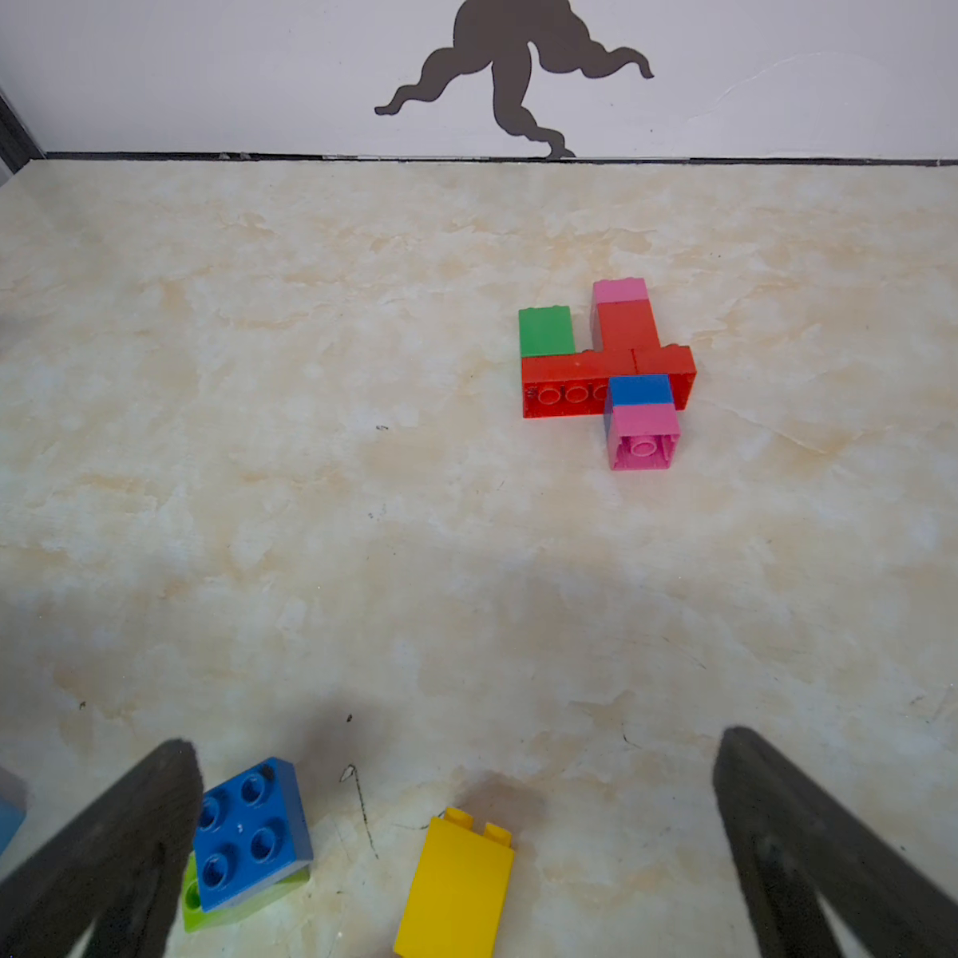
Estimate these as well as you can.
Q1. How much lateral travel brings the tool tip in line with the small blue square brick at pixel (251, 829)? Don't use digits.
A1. Left: seven centimetres

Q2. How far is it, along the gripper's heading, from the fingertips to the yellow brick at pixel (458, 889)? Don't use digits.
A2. Four centimetres

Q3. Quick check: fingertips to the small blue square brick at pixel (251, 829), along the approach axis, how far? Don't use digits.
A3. Five centimetres

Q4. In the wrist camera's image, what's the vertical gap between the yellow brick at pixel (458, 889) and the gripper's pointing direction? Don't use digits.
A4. Down: twelve centimetres

